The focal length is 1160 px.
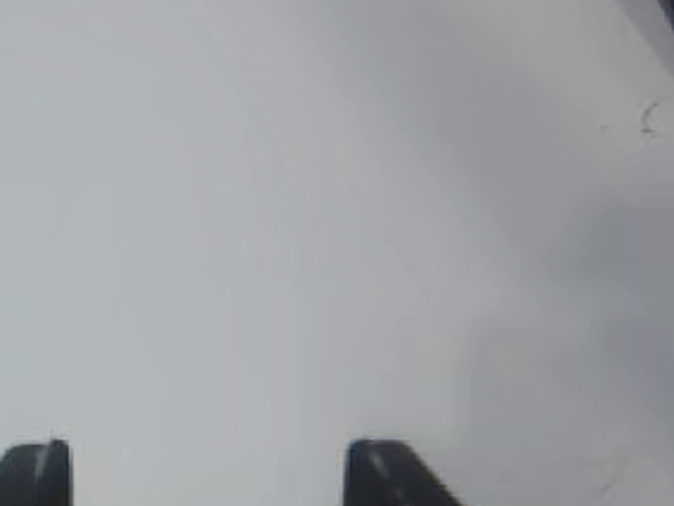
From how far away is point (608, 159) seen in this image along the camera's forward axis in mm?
433

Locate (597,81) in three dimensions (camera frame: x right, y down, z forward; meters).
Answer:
(0.097, -0.065, 0.457)

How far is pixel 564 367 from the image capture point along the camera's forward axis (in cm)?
37.6

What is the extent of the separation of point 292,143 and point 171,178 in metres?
0.047

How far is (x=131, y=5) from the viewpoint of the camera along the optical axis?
0.459 meters

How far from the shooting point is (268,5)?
46.6 cm

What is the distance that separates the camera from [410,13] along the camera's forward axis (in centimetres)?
47.2

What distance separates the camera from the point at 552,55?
46.3 cm

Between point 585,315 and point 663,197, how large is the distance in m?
0.063

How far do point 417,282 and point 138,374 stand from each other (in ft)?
0.320

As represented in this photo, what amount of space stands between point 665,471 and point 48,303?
0.194 m

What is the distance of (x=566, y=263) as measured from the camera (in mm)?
401

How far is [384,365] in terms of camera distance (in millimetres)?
369

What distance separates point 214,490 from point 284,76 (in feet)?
0.568

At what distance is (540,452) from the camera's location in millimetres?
357

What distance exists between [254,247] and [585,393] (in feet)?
0.373

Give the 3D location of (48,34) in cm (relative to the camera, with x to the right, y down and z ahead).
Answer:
(-11.3, -8.6, 44.5)

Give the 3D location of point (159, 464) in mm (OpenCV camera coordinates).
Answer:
(-52, 62, 340)
